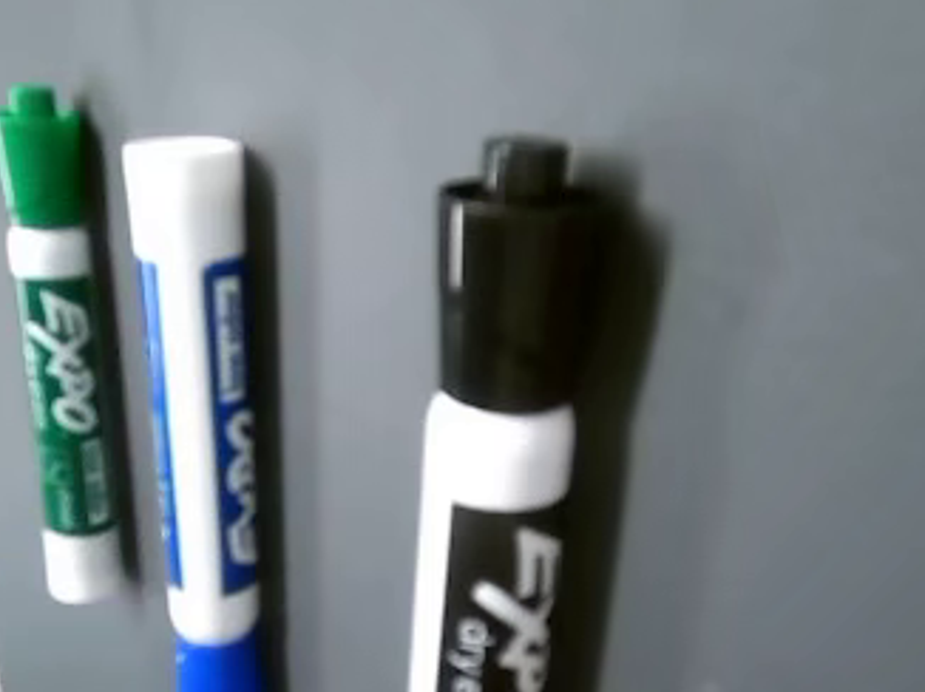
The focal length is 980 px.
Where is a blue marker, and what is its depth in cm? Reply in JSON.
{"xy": [185, 182], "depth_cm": 15.0}
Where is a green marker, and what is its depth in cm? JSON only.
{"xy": [35, 140], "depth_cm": 19.4}
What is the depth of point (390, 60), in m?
0.124
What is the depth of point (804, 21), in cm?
8.2
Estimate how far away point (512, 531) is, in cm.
11.0
